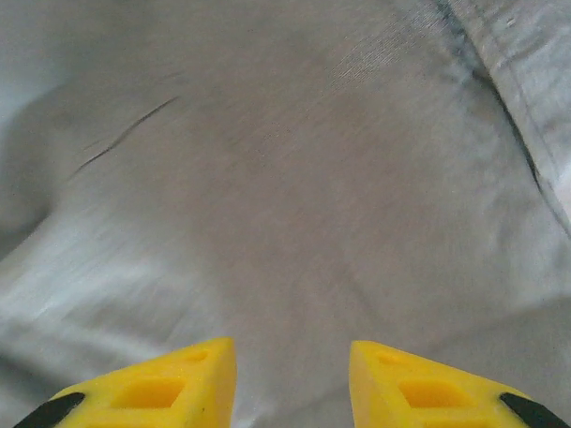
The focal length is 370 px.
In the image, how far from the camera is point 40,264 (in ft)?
0.70

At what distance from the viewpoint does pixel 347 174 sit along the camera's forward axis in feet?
0.54

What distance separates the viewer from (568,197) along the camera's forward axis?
143 mm

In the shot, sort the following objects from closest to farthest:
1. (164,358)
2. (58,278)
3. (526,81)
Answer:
(164,358) → (526,81) → (58,278)

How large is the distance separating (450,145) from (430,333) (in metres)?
0.09

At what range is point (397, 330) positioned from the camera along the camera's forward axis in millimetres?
171

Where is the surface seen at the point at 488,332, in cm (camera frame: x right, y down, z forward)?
(9.0, 5.2, 16.1)

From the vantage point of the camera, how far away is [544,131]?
14.0 centimetres

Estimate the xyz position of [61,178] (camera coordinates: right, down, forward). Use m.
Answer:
(-0.119, -0.019, 0.196)

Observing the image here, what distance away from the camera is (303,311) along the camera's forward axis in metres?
0.18

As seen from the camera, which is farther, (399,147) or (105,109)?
(105,109)

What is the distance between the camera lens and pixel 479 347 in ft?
0.54

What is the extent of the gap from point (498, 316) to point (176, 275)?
0.16 m

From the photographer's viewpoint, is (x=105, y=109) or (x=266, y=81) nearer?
(x=266, y=81)

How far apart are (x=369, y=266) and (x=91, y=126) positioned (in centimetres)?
15.5

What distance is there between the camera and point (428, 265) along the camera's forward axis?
0.16 meters

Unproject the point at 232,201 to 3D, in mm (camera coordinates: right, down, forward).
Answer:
(-26, -6, 181)

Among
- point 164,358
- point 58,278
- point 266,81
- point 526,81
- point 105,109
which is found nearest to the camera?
point 164,358

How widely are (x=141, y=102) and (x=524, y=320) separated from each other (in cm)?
20.3

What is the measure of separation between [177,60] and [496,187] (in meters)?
0.15

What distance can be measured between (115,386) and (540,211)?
0.16m

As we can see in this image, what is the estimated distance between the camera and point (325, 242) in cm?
17.3

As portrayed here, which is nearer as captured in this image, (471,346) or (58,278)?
(471,346)
